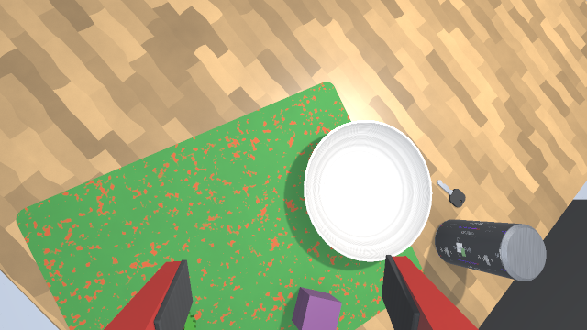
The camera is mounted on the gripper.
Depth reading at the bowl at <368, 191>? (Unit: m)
0.468 m
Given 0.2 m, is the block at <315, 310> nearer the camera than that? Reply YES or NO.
NO
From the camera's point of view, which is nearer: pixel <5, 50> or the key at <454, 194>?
pixel <5, 50>
